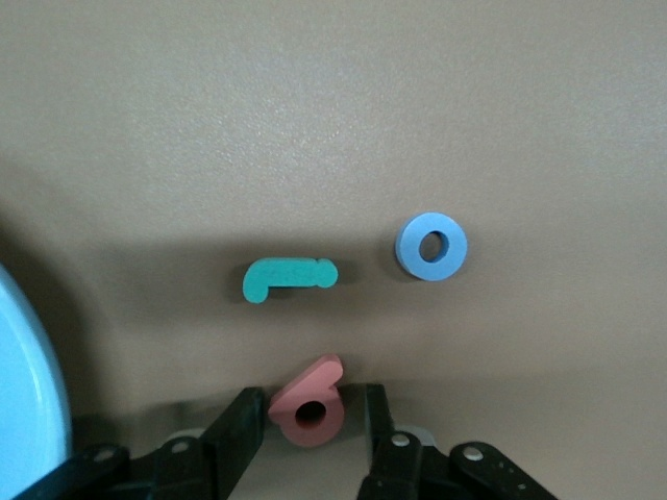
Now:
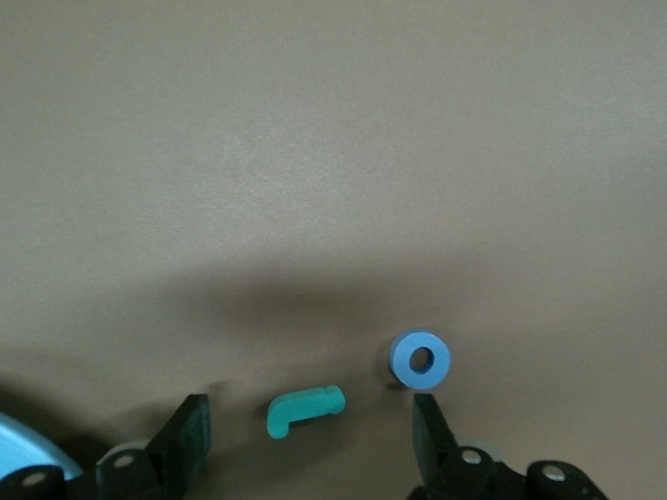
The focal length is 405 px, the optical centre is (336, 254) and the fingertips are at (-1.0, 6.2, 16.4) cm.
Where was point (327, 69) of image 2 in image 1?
out of view
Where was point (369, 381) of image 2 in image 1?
[370, 263]
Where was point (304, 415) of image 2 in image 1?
[288, 282]
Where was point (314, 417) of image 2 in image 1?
[299, 286]
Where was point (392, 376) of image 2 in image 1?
[396, 262]
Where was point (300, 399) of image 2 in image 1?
[285, 265]
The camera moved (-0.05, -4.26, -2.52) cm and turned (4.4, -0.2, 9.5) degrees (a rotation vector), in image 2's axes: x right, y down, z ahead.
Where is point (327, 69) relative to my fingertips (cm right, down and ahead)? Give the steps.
Match in image 1: out of view, so can't triangulate
Estimated depth ≈ 17.0 cm
Right of the camera = (x - centre x) × depth / focal length = (327 - 336) × 17.0 / 405 = -0.4 cm
Down from the camera = (y - centre y) × depth / focal length = (69 - 254) × 17.0 / 405 = -7.8 cm
From the fingertips = (right, down, depth) - fingertips = (-0.4, -7.8, 17.0) - (-1.0, 6.2, 16.4) = (0.6, -14.0, 0.6) cm
Between the fingers? no
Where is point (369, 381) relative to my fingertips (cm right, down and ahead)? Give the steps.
Match in image 1: (370, 263)
Lens distortion: small
Without the rotation = (370, 263) rotated by (-4.4, 0.2, -9.5) degrees = (375, 288)
Disparity in y = 288 - 381 = -93 px
Pixels from centre = 288 - 254 = 34 px
Depth = (focal length × move down - pixels from centre × move ahead) / disparity = (405 × (-4.26) - 34 × (-2.52)) / (-93) = (-1725.3 - (-85.68)) / (-93) = -1639.62 / (-93) = 17.6 cm
Right of the camera = (x - centre x) × depth / focal length = (369 - 336) × 17.6 / 405 = 1.4 cm
Down from the camera = (y - centre y) × depth / focal length = (381 - 254) × 17.6 / 405 = 5.5 cm
From the fingertips = (right, down, depth) - fingertips = (1.4, 5.5, 17.6) - (-1.0, 6.2, 16.4) = (2.4, -0.7, 1.2) cm
Between the fingers? maybe
